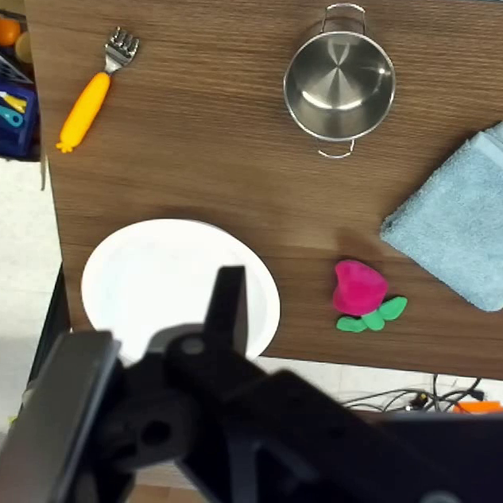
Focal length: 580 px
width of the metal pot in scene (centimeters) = 10.0
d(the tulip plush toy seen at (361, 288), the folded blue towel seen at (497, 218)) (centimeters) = 16.6
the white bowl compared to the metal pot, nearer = metal pot
